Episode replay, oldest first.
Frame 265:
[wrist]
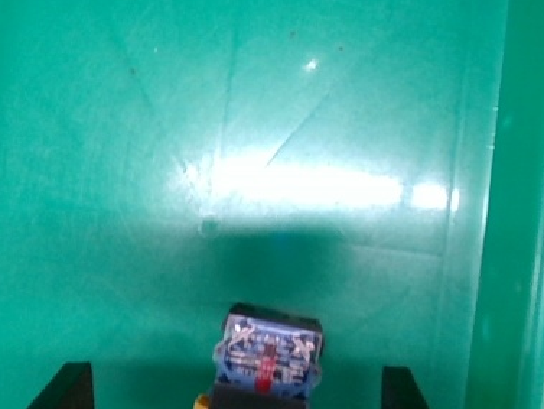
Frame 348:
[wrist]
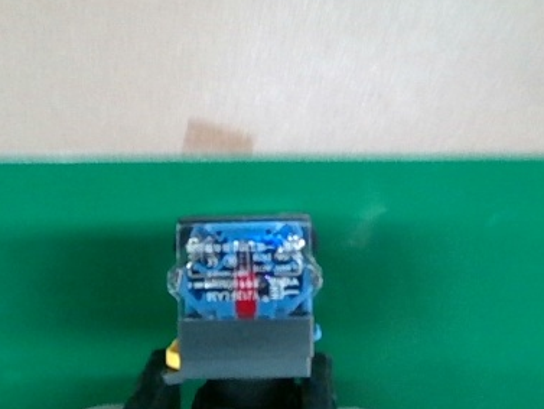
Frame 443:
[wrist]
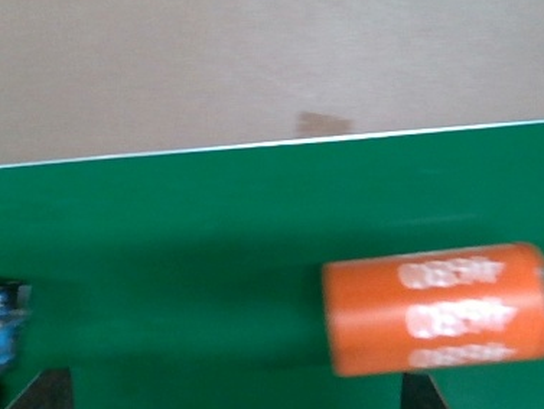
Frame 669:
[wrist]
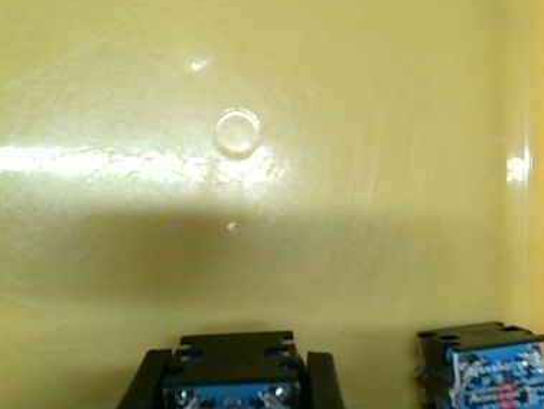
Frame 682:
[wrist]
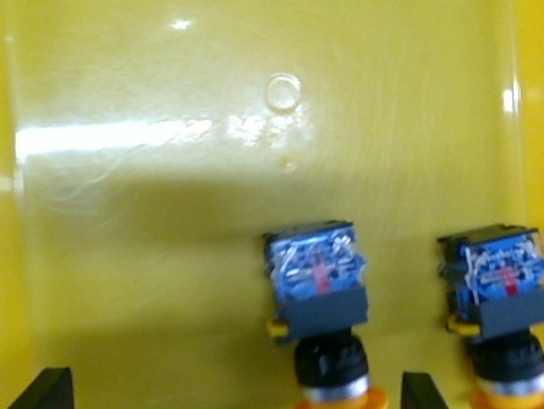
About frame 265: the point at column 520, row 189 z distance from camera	203 millimeters
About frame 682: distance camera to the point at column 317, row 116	237 millimeters
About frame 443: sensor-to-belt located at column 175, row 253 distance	244 millimeters
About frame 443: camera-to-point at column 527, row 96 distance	295 millimeters
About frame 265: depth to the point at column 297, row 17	220 millimeters
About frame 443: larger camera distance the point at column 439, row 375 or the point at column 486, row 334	The point at column 439, row 375
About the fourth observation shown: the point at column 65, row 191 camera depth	177 millimeters
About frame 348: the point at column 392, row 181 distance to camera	166 millimeters
